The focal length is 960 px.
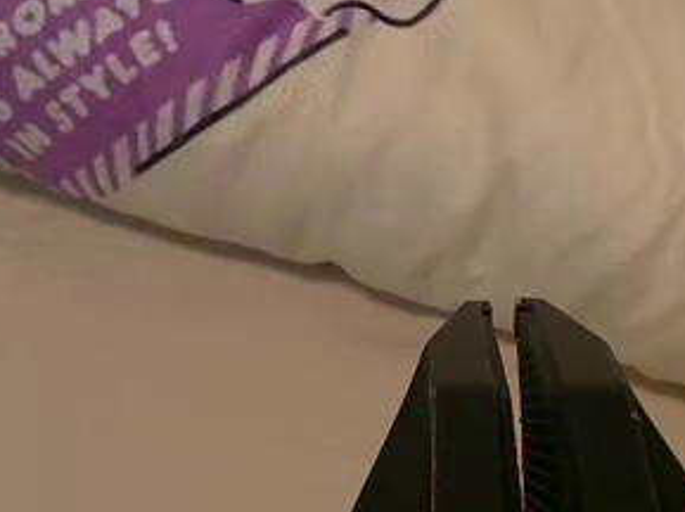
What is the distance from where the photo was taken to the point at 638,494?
2.96 inches

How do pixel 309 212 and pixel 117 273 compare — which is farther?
pixel 117 273

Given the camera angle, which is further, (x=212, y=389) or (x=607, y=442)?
(x=212, y=389)

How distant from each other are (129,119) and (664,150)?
0.495ft

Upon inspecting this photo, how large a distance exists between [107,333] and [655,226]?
0.172m

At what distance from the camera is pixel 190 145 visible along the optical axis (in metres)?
0.280

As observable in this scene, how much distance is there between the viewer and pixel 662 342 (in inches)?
10.42

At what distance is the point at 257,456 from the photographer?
0.287 metres

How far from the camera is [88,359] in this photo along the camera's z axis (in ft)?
1.010

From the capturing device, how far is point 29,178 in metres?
0.320

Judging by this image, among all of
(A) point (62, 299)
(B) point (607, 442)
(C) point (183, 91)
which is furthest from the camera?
(A) point (62, 299)

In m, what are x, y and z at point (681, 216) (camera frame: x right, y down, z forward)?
(0.088, -0.010, 0.243)

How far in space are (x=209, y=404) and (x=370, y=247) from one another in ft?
0.226

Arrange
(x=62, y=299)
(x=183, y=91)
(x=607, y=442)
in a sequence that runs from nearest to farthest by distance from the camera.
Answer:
1. (x=607, y=442)
2. (x=183, y=91)
3. (x=62, y=299)

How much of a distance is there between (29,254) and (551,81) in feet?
0.599

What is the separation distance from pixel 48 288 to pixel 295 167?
0.333 ft

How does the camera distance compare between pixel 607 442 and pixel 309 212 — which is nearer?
pixel 607 442

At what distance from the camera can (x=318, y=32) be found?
0.270 m

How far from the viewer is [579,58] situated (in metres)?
0.256

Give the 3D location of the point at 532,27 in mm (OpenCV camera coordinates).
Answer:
(53, -64, 263)

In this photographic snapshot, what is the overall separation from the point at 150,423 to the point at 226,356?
0.098 feet

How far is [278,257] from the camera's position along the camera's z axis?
0.320m

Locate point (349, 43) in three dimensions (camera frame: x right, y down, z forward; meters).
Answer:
(0.002, -0.060, 0.269)
